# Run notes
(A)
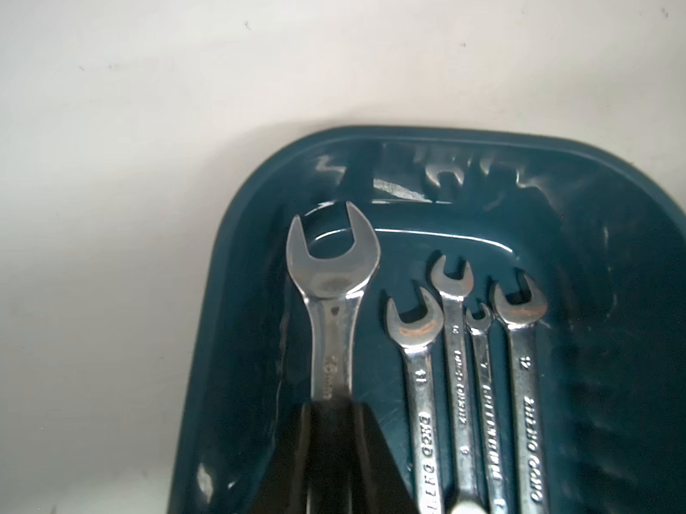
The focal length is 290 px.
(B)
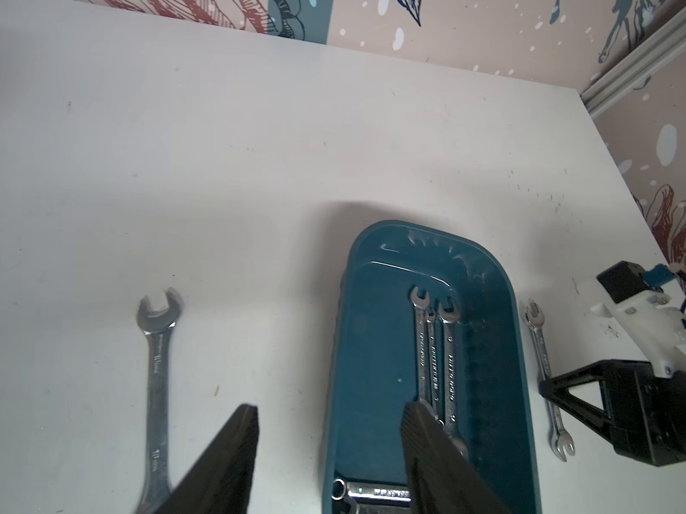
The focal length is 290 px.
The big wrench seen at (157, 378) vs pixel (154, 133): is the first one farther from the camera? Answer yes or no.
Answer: no
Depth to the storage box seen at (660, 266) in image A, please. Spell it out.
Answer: one hundred seven millimetres
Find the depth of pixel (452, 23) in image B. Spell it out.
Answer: four hundred forty-five millimetres
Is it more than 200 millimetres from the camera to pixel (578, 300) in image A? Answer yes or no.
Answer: no
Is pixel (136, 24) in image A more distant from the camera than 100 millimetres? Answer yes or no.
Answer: yes
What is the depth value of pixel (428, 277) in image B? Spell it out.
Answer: three hundred twenty-eight millimetres
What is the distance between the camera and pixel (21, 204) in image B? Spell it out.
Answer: two hundred thirty-nine millimetres
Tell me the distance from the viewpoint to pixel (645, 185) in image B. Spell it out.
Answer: five hundred forty-one millimetres
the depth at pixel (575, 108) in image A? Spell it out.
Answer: one hundred eighty-seven millimetres
